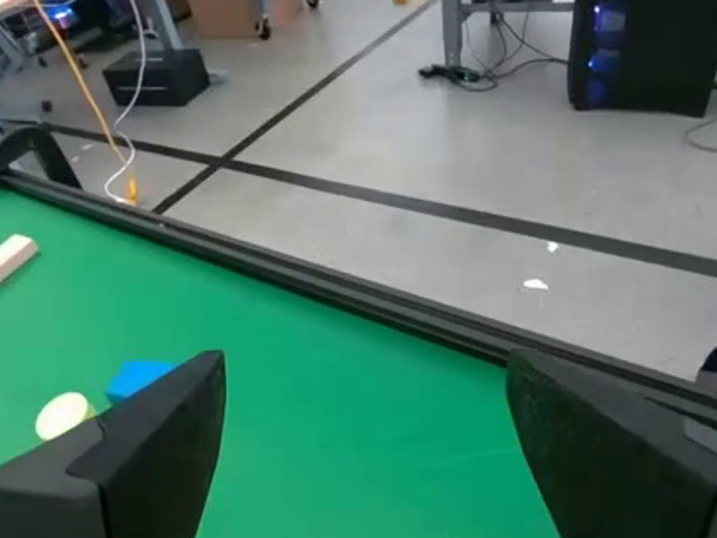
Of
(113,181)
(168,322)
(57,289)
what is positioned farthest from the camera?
(113,181)

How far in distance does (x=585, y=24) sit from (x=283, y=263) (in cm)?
213.5

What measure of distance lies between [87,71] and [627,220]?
343.5 cm

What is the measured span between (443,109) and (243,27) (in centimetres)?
176.8

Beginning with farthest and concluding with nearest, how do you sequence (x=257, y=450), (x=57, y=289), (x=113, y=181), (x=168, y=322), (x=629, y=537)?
1. (x=113, y=181)
2. (x=57, y=289)
3. (x=168, y=322)
4. (x=257, y=450)
5. (x=629, y=537)

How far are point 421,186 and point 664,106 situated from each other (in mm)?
1005

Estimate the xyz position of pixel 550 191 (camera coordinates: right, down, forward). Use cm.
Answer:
(64.7, -26.1, 190.8)

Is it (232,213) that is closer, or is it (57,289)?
(57,289)

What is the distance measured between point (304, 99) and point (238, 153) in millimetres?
539

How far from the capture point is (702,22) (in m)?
1.960

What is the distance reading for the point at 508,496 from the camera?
275 millimetres

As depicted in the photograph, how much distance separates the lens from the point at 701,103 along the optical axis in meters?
2.115

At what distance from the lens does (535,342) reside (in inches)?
12.89

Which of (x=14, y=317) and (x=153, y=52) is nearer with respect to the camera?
(x=14, y=317)

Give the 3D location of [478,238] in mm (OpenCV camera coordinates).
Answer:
(378, -96, 1776)

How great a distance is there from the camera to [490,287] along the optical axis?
1605mm

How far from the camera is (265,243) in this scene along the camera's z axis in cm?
189.1

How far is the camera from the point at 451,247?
69.18 inches

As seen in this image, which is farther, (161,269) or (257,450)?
(161,269)

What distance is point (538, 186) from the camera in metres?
1.940

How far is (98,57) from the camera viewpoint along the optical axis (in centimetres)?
367.3

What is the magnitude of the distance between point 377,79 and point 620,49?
111.4cm

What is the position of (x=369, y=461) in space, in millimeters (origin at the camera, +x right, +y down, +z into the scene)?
(5, 106, 298)
